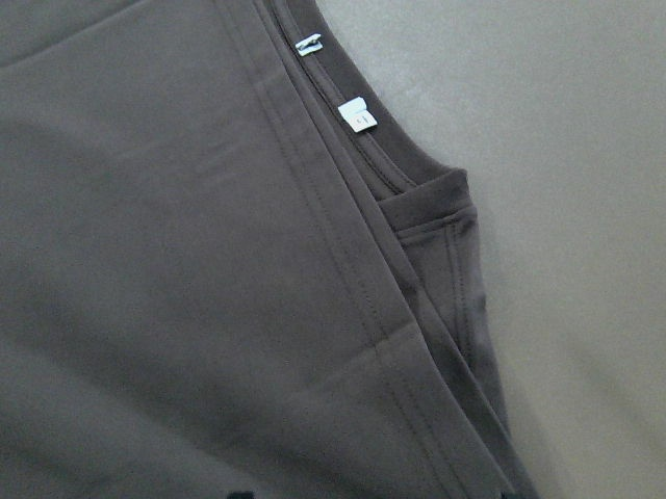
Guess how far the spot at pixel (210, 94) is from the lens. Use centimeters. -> About 26.3 cm.
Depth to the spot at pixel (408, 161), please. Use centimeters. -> About 22.7 cm.
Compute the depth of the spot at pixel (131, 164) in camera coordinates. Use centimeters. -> About 25.7 cm.
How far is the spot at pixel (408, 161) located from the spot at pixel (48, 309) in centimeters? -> About 19.1 cm.
